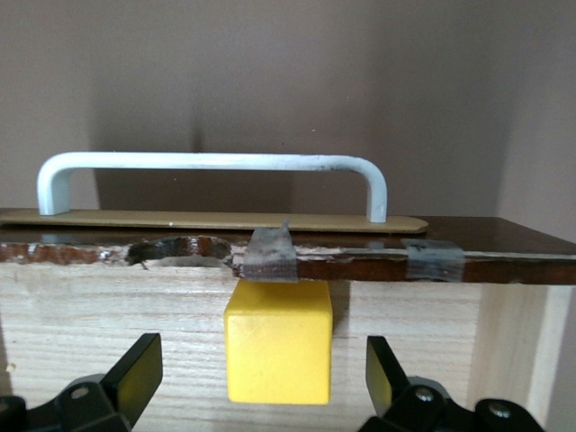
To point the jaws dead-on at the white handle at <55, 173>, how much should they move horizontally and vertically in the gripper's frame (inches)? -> 4.0 inches to the left, 3.2 inches up
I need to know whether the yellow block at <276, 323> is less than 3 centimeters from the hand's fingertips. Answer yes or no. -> yes
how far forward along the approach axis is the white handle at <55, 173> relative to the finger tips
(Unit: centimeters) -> 1.2 centimeters
